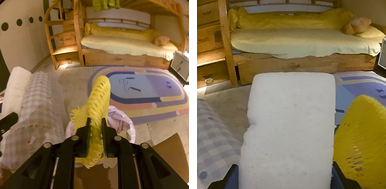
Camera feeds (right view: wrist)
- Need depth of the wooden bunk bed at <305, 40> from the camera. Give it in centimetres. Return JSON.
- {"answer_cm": 130.1}
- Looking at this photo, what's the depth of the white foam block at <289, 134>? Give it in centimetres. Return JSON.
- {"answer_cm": 10.4}
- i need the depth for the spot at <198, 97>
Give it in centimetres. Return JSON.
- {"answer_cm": 117.9}
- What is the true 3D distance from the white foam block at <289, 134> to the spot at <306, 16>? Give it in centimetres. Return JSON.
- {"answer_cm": 255.6}
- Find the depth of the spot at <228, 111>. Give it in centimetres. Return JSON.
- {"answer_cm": 101.3}
